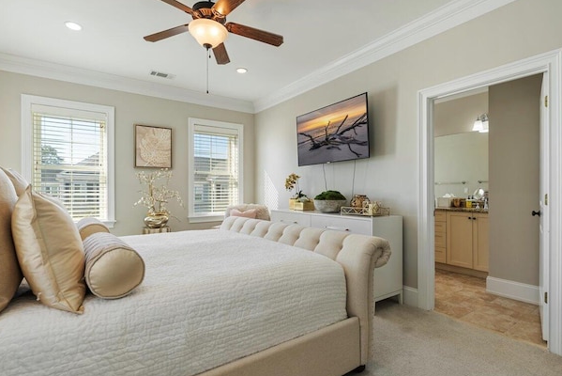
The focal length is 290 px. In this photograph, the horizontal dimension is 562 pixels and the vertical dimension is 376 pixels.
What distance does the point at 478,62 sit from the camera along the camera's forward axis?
2507mm

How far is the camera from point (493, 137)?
131 inches

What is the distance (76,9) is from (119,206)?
8.01 feet

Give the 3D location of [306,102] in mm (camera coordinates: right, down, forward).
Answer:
(369, -1247, 4332)

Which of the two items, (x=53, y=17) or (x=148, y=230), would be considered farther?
(x=148, y=230)

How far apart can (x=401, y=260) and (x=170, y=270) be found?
2.36m

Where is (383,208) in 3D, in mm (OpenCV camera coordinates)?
(1073, 214, 3103)

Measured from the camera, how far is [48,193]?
372cm

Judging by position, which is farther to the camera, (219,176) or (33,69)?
(219,176)

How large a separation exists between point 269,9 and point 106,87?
274 cm

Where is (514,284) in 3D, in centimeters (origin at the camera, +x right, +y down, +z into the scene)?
(245, 101, 312)

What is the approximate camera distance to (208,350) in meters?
1.19

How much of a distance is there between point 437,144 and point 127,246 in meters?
5.04

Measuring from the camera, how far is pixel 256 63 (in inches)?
147

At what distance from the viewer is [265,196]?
5.17 meters

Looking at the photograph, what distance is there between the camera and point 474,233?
3.94 m

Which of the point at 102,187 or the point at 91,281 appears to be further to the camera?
the point at 102,187

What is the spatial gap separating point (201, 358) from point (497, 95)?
12.6ft

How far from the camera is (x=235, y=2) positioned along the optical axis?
2.04 m

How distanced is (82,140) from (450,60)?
4.44 meters

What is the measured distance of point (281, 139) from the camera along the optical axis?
4.83 meters

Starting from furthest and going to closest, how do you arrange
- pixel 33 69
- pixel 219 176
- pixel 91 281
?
pixel 219 176
pixel 33 69
pixel 91 281

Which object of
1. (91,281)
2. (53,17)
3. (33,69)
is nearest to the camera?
(91,281)
